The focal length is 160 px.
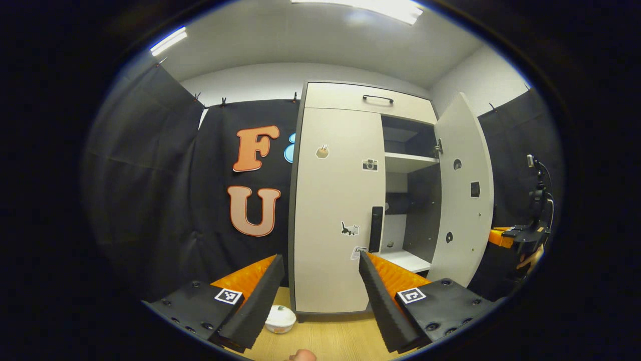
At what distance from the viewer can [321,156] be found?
45.2cm

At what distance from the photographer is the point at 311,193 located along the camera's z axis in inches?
17.30

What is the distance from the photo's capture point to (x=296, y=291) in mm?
416

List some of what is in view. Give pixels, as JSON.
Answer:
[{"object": "small white round bowl", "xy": [280, 319]}]

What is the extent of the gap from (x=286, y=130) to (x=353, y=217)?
2.457 feet

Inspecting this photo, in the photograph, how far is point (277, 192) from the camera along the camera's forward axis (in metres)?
0.88

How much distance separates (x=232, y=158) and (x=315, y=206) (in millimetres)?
738

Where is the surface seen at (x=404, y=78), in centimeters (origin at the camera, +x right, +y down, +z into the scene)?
(113.4, -156.7, 146.9)

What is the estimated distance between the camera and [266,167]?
89.5 centimetres

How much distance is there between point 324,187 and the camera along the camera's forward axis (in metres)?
0.44

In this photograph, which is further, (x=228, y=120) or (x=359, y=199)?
(x=228, y=120)

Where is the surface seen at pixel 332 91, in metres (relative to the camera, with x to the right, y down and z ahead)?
(0.047, -0.373, 0.490)

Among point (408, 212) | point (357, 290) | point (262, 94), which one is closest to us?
point (357, 290)

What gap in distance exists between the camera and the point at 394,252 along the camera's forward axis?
2.161ft

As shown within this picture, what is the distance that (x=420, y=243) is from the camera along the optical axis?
548 millimetres

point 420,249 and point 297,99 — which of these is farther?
point 297,99

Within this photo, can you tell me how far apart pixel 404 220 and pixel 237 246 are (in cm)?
100.2

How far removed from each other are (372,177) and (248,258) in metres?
0.93
